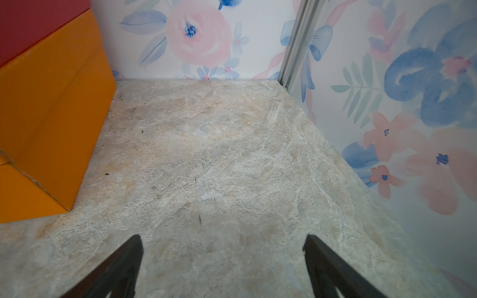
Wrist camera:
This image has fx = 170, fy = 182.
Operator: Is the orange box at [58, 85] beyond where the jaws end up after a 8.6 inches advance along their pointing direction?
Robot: no
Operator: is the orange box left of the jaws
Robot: yes
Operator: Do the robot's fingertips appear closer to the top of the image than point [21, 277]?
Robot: Yes.
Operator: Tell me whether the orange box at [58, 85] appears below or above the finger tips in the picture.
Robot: In the picture, the orange box at [58, 85] is above the finger tips.
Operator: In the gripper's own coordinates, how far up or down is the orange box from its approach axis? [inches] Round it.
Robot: Estimate: 3 inches up.
